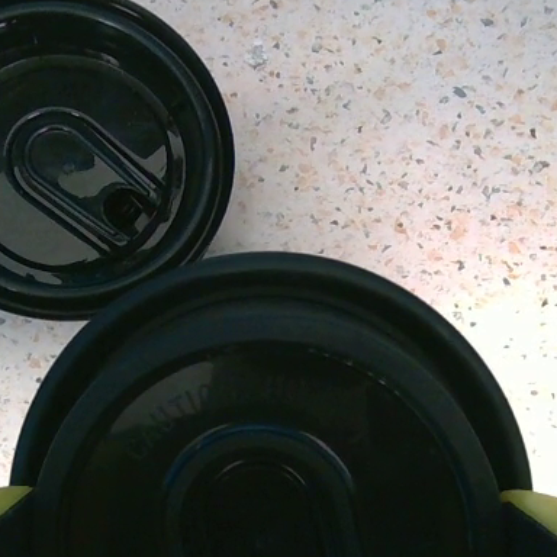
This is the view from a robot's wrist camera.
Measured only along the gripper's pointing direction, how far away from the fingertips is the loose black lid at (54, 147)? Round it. About 10 cm.
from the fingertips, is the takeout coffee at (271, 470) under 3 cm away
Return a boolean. True
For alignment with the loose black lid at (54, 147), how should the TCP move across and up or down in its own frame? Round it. The in-plane displacement from the gripper axis to the loose black lid at (54, 147) amounts to 6 cm left and 4 cm up.
